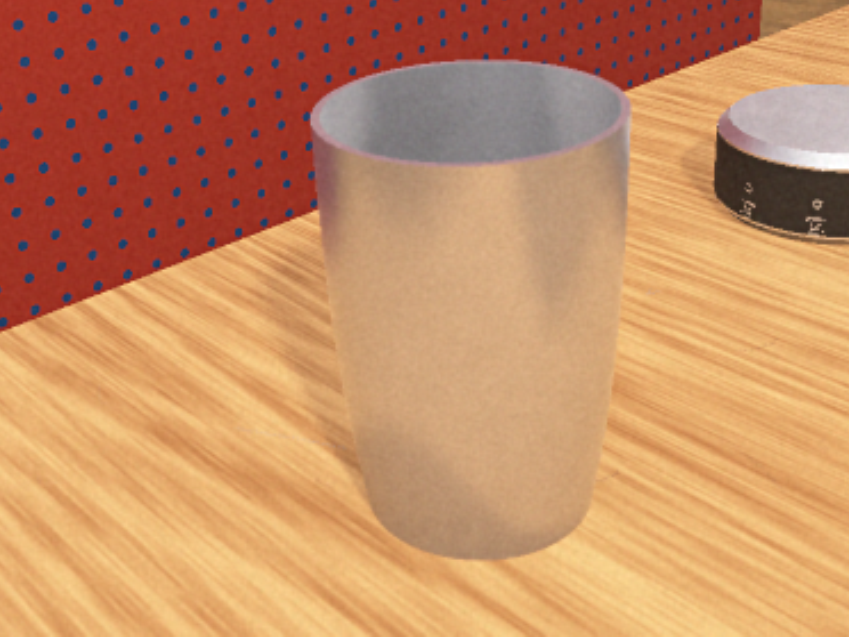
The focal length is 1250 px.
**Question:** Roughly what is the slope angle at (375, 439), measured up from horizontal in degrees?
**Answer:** 84°.

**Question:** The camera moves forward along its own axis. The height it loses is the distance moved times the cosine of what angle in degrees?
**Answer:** 61°.

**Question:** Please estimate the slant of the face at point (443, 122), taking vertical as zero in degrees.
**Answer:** 1°.

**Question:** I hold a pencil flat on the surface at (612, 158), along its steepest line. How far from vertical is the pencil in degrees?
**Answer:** 1°.

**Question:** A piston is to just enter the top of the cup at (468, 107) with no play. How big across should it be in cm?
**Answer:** 7 centimetres.

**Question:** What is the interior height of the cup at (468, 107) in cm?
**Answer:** 10 centimetres.

